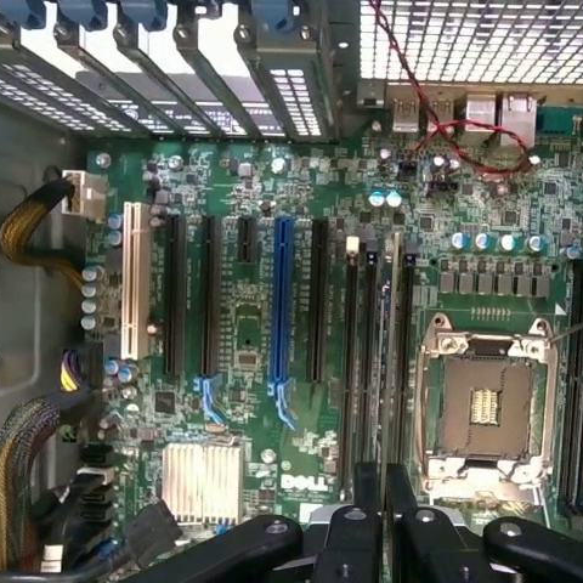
The width across the CPU socket works out to 79 millimetres.
Along the camera's viewing axis, the CPU socket is 269 millimetres out.
